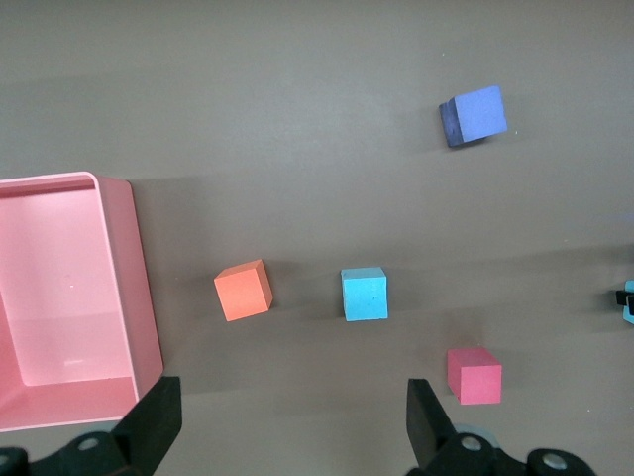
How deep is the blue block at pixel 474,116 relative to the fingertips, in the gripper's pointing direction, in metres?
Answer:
Close to 0.338 m.
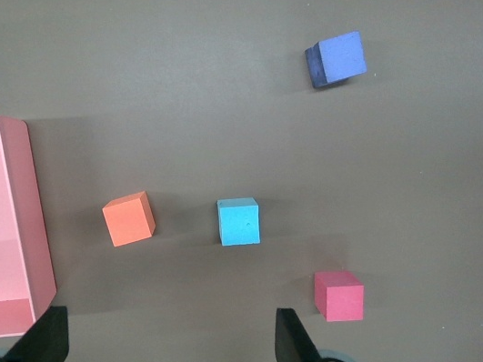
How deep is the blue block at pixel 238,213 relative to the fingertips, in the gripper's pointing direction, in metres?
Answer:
Close to 0.357 m.
